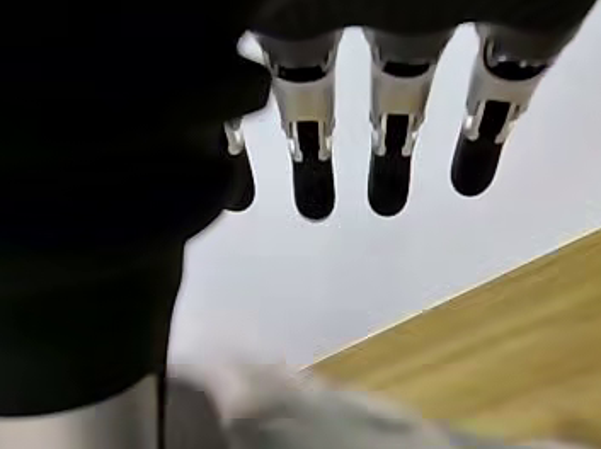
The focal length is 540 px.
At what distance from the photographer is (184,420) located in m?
0.105

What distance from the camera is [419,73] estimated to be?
12.0 cm

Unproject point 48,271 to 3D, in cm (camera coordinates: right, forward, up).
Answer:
(-2.1, 4.3, -0.4)

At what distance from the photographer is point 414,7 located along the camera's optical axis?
7.1cm

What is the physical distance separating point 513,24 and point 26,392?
0.237 ft

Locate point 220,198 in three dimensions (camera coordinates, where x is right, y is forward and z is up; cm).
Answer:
(-0.9, 6.0, 0.3)

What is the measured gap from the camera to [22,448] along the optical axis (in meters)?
0.056

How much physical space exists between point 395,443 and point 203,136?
6.9 cm

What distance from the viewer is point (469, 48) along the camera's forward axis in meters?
0.239

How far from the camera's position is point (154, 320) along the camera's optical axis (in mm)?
60

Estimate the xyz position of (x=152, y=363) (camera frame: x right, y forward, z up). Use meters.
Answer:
(-0.018, 0.062, -0.017)

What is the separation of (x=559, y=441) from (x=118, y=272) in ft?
0.506

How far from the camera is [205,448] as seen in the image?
0.097 meters

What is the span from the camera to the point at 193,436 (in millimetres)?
101

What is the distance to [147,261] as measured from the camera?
5.5cm
